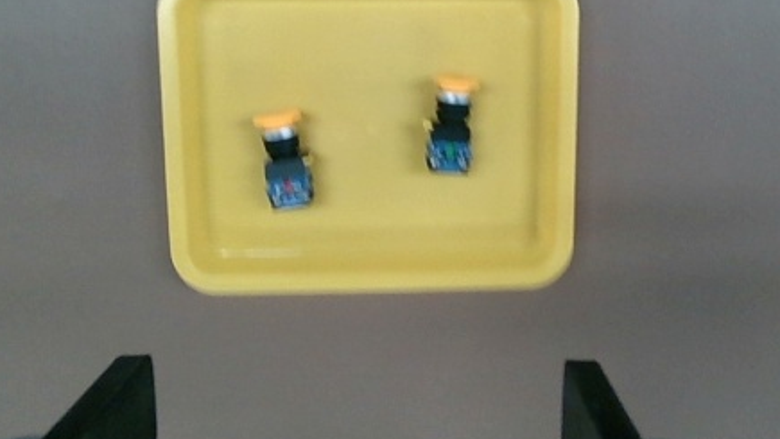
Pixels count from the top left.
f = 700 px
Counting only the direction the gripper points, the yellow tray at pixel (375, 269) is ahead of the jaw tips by 40.8 cm.
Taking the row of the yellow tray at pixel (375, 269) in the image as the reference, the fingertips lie below it.
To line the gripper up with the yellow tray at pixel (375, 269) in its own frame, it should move 1.7 cm left and 11.0 cm down.
